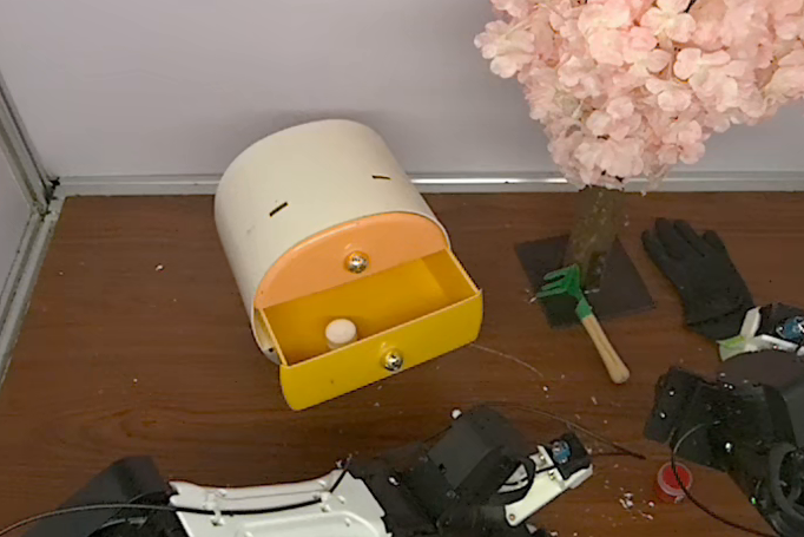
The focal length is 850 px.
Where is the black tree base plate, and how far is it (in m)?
(617, 288), 1.105 m
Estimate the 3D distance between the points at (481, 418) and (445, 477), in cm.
5.8
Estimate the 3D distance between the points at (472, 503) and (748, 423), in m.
0.224
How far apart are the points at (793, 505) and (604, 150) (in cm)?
38.0
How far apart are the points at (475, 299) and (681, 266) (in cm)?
38.1
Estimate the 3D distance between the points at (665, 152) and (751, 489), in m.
0.356
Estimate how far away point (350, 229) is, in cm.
84.0
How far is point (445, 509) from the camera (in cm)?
66.9
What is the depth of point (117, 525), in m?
0.488
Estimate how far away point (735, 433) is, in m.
0.604
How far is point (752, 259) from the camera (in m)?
1.138
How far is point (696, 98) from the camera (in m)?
0.668
